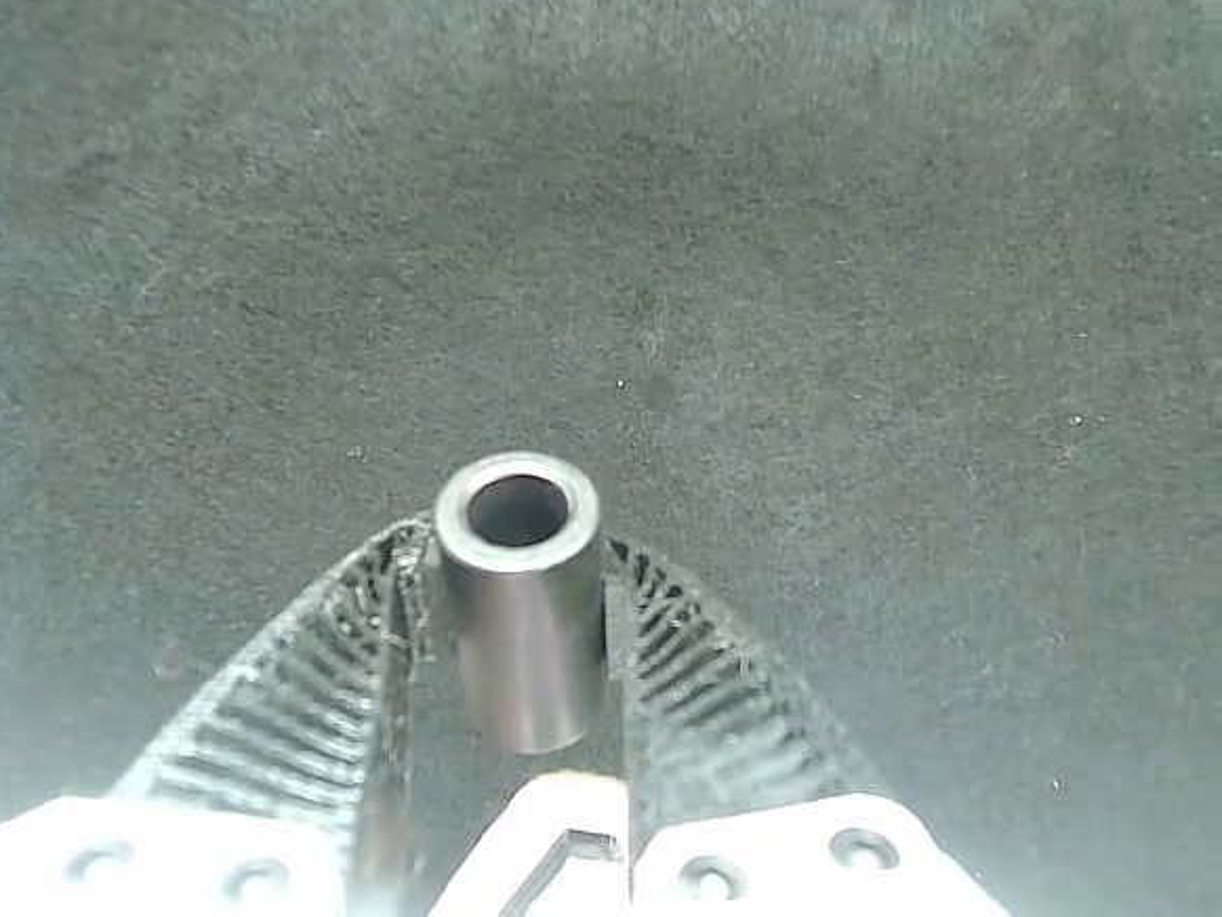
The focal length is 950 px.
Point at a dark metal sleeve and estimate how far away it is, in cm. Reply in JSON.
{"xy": [524, 634], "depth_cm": 11.7}
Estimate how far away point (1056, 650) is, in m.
0.233
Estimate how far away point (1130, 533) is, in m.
0.228
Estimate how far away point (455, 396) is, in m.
0.242
